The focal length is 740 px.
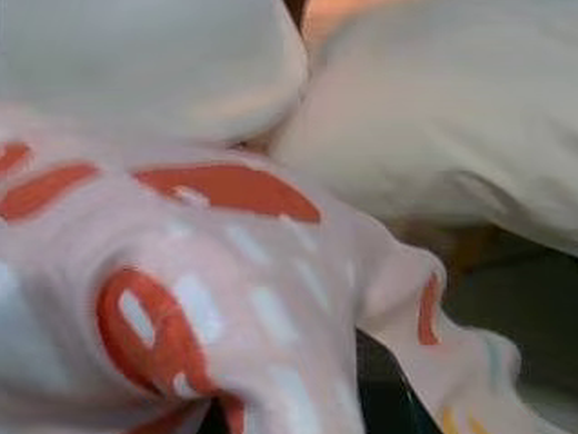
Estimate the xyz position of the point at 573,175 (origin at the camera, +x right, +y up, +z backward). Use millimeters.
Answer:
(235, 34, -630)

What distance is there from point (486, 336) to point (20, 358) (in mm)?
113

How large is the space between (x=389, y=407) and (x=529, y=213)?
23.96 inches

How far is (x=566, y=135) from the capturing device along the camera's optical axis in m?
0.647

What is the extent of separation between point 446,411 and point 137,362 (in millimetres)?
79

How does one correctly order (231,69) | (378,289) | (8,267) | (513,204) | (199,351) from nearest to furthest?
(199,351) → (8,267) → (378,289) → (513,204) → (231,69)

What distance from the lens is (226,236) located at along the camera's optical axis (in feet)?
0.263

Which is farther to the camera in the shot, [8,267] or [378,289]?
[378,289]

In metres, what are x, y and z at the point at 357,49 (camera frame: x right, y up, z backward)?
(0.075, 0.188, -0.846)

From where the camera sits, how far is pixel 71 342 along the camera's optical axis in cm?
9.3

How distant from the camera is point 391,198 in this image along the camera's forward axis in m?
0.698

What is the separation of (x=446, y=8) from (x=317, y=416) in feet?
2.784

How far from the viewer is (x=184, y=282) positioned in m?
0.075

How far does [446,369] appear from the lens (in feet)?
0.496

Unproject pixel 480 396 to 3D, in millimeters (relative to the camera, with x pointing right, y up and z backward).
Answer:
(38, -36, -149)

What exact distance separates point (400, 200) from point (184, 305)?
0.632m

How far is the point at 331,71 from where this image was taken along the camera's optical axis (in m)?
0.826

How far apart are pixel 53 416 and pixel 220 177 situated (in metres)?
0.046

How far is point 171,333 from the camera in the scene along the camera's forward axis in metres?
0.072

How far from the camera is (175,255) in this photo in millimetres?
77

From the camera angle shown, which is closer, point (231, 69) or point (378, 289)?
point (378, 289)

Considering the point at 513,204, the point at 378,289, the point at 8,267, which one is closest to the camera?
the point at 8,267
